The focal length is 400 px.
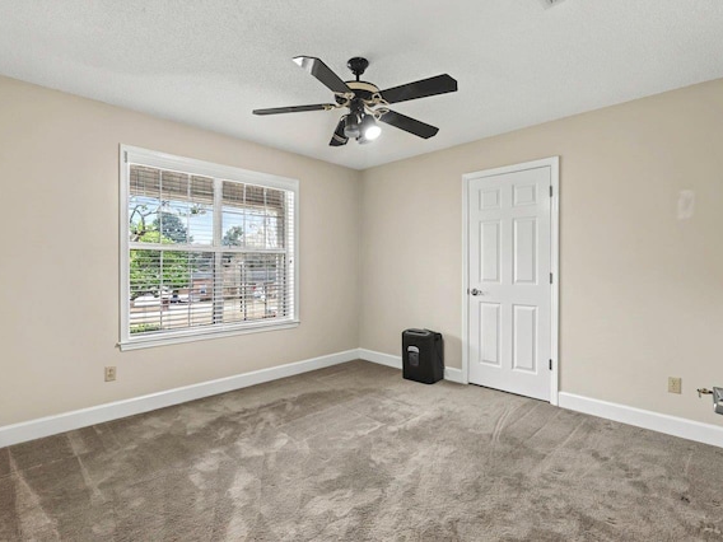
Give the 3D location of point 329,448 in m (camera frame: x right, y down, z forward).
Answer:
(-0.23, 1.24, 2.79)

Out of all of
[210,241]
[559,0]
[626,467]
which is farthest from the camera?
[210,241]

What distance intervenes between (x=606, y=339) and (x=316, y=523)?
2715mm

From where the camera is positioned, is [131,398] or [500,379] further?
[500,379]

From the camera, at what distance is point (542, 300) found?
3.73 m

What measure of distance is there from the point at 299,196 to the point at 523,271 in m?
2.57

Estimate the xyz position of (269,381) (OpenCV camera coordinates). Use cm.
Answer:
(-100, 119, 435)

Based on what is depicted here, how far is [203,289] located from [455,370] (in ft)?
9.07

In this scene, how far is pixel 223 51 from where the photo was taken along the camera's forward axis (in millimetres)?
2488

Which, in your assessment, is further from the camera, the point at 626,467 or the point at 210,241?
the point at 210,241

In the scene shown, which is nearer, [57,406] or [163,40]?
[163,40]

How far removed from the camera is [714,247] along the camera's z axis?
9.35 feet

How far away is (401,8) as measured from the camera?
2.09 m

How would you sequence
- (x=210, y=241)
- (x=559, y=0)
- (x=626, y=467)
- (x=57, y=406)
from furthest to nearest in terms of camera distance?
(x=210, y=241), (x=57, y=406), (x=626, y=467), (x=559, y=0)

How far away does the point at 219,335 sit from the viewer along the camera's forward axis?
3.99 meters

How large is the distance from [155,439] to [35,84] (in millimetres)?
2728

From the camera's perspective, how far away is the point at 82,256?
3129mm

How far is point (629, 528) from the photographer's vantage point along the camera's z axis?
198cm

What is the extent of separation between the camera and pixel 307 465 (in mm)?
2567

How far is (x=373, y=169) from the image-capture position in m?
5.22

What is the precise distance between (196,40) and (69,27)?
2.21ft

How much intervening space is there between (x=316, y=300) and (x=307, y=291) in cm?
18

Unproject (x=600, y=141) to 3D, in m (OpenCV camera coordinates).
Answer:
(1.98, -1.07, 3.37)
